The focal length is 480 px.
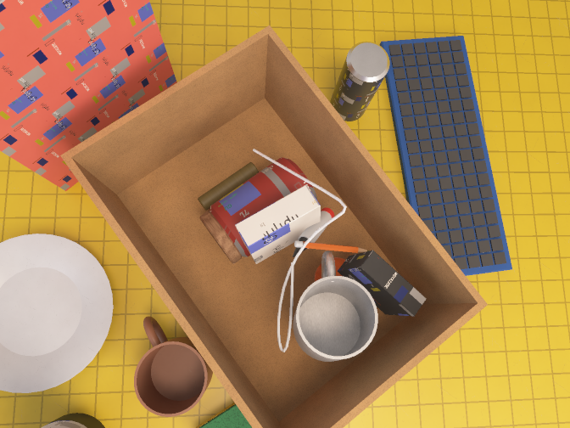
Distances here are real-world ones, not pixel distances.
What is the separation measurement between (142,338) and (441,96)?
0.535 m

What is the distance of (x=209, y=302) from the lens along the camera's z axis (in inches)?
25.08

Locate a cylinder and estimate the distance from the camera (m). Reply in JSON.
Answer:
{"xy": [227, 185], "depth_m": 0.647}

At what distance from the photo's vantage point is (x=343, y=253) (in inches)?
26.00

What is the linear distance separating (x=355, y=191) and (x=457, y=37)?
31.7cm

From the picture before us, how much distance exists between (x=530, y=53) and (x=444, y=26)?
14.2cm

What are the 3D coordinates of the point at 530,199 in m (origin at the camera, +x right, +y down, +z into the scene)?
(0.361, -0.022, 0.696)

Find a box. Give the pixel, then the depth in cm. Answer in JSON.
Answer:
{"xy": [382, 284], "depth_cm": 52.7}

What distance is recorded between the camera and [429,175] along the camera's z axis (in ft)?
2.214

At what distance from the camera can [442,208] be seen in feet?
2.188

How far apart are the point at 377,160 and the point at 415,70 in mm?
146

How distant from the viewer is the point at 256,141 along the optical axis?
26.87 inches

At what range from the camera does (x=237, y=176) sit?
65.1cm

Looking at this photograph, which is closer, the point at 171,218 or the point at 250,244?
the point at 250,244

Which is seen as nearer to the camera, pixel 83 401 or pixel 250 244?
pixel 250 244

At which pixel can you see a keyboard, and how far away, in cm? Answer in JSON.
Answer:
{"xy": [445, 150], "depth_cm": 68.7}

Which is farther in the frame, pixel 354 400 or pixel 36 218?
pixel 36 218

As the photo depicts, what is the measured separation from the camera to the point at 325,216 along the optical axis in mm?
576

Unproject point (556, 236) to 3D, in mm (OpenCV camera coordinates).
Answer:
(395, 33, 688)

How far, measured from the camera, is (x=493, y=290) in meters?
0.667

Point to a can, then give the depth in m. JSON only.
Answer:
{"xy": [360, 80], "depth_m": 0.573}
